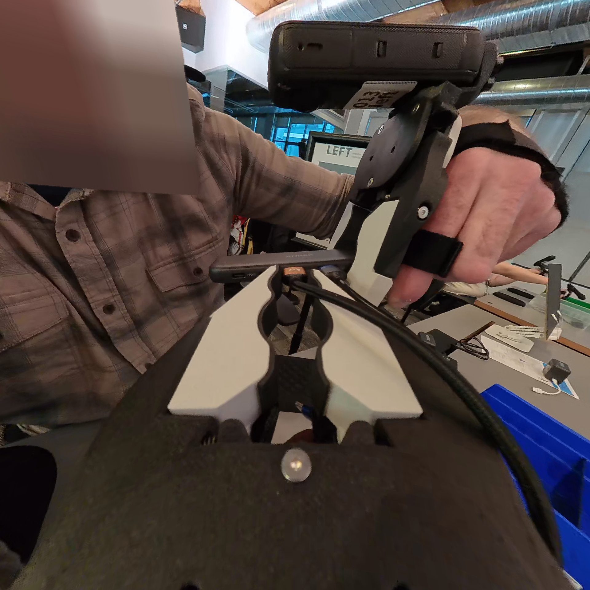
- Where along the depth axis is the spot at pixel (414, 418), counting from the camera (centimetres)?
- Around 6.3 cm.
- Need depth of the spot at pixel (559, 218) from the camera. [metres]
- Around 0.147 m.
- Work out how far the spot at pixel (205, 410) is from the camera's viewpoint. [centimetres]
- Around 6.3 cm.
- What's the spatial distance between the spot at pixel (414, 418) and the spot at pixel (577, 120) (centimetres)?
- Around 532.5 cm.
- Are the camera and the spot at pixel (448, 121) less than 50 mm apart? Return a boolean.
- False
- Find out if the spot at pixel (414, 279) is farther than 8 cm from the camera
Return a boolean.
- True
